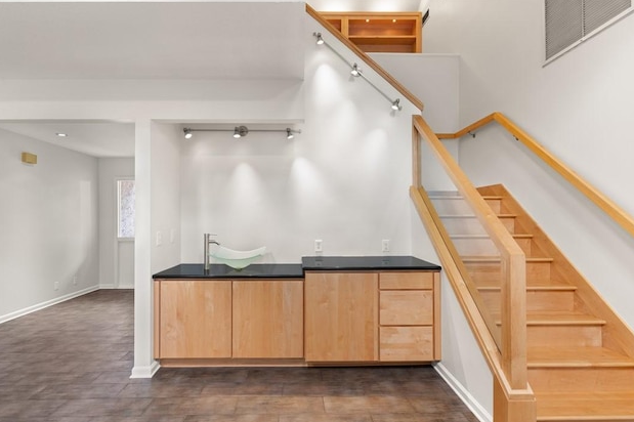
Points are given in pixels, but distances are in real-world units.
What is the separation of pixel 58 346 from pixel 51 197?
2816mm

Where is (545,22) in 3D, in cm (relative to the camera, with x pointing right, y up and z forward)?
(203, 167, 302)

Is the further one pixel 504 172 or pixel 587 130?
pixel 504 172

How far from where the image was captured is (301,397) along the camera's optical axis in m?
2.65

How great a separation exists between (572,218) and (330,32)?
2971 mm

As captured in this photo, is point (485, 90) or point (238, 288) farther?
point (485, 90)

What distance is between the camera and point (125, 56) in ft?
8.56

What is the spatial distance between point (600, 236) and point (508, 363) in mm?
1256

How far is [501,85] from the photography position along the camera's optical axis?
367 centimetres

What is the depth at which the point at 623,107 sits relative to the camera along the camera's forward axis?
7.54ft

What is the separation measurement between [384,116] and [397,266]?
1.73 metres

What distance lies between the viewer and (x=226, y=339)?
312 cm

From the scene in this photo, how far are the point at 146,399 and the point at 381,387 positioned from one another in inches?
73.7

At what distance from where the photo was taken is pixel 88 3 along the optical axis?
198cm

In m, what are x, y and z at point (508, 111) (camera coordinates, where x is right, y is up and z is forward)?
(2.00, 1.04, 3.55)

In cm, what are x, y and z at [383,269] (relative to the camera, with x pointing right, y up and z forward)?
(61, -54, 312)

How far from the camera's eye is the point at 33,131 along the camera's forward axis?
15.2 feet

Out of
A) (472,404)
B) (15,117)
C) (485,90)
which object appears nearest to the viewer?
(472,404)

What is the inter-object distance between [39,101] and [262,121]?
199cm

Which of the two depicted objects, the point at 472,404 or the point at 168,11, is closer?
the point at 168,11

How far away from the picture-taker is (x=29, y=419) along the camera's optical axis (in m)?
2.37

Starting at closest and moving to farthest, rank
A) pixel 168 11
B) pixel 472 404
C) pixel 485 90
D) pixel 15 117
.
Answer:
pixel 168 11 < pixel 472 404 < pixel 15 117 < pixel 485 90

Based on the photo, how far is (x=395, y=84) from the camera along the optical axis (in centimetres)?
376
